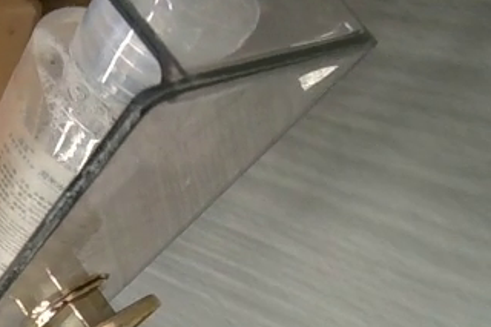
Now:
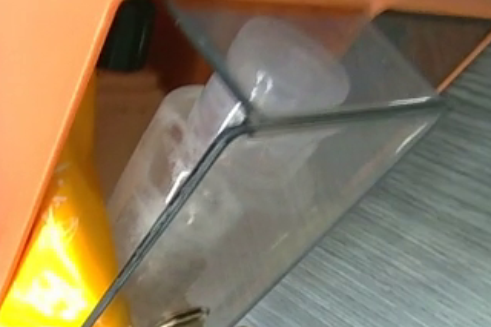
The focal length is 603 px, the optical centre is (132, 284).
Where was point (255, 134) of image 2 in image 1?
moved
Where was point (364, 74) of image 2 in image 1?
moved
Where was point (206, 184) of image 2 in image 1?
moved
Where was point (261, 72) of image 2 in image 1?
moved
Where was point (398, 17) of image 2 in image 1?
out of view
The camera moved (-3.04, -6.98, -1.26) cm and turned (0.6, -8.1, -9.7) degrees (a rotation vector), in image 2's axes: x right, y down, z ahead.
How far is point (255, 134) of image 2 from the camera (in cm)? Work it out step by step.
In image 1: it moved, so can't triangulate
Estimated depth ≈ 10.6 cm
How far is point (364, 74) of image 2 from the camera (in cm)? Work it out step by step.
In image 1: it moved, so can't triangulate
Estimated depth ≈ 12.1 cm
